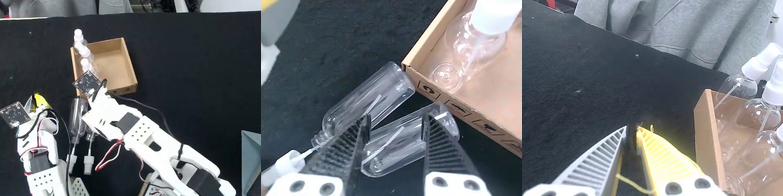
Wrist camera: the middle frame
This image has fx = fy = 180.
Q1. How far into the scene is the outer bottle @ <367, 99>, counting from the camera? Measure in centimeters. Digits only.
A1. 20.7

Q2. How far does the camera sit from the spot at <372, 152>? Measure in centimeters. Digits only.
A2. 18.8

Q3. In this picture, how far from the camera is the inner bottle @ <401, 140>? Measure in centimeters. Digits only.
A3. 19.0

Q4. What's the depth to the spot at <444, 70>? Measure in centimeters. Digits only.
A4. 22.4

